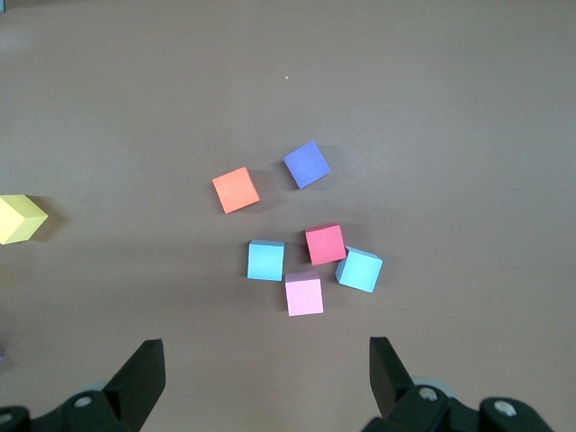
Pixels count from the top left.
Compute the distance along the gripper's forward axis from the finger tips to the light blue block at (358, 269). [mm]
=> 423 millimetres
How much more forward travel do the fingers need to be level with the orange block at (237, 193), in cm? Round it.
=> 43 centimetres
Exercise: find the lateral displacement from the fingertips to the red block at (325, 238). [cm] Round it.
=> 7 centimetres to the right
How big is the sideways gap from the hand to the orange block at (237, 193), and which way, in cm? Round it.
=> 7 centimetres to the left
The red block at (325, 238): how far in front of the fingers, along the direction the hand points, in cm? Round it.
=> 43 centimetres
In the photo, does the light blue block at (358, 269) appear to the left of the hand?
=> no
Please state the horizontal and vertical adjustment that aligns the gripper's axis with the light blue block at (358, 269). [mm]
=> 131 millimetres to the right, then 79 millimetres down
